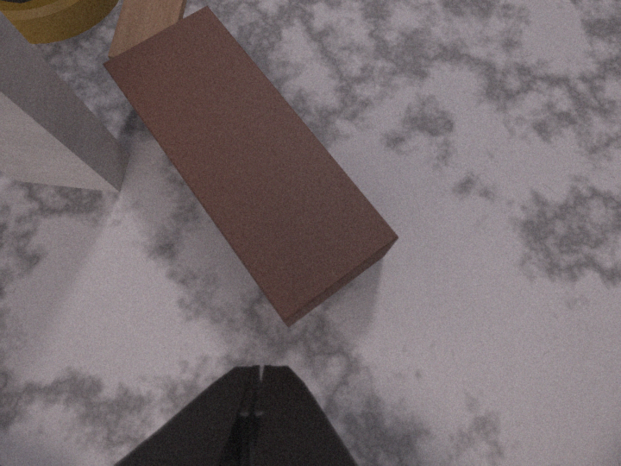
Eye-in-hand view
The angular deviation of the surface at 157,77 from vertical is 90°.
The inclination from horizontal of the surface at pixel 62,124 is 90°.
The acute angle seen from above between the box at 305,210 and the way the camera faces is 37°.
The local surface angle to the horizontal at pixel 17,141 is 90°.
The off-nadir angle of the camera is 16°.
